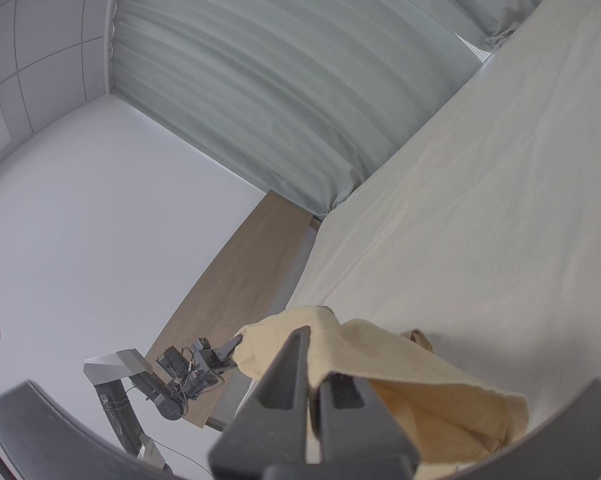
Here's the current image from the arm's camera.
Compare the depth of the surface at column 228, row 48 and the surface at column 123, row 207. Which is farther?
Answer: The surface at column 123, row 207.
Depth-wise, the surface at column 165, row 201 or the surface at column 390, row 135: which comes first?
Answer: The surface at column 390, row 135.
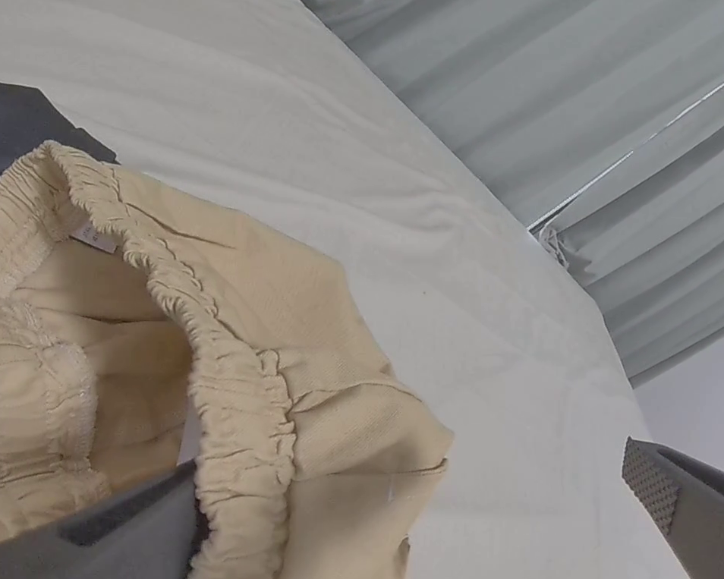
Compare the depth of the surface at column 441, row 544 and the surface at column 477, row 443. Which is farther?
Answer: The surface at column 477, row 443.
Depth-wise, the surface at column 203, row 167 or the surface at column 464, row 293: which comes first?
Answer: The surface at column 203, row 167.
